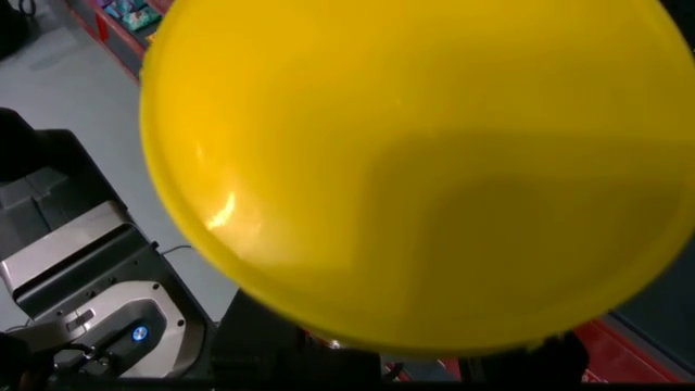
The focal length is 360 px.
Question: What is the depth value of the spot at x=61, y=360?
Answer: 38.6 centimetres.

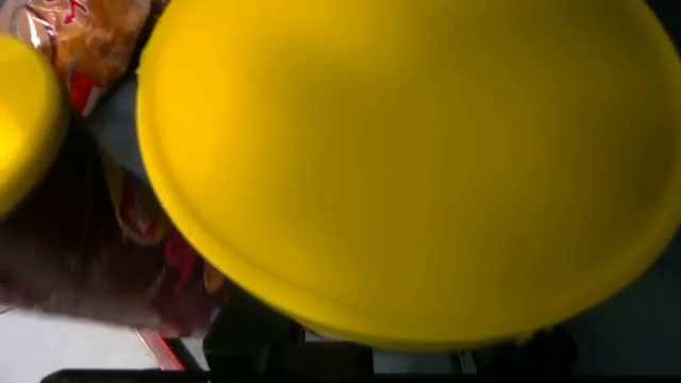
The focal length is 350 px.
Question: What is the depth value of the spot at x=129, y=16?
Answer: 31.5 centimetres.

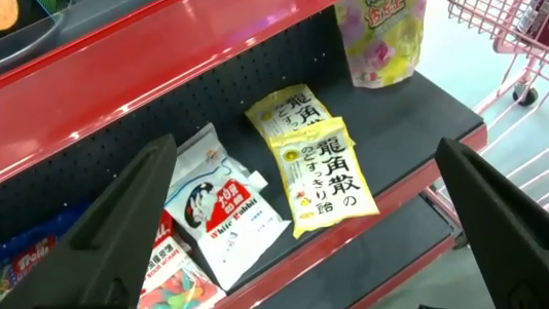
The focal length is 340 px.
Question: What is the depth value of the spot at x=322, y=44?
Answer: 66.6 centimetres.

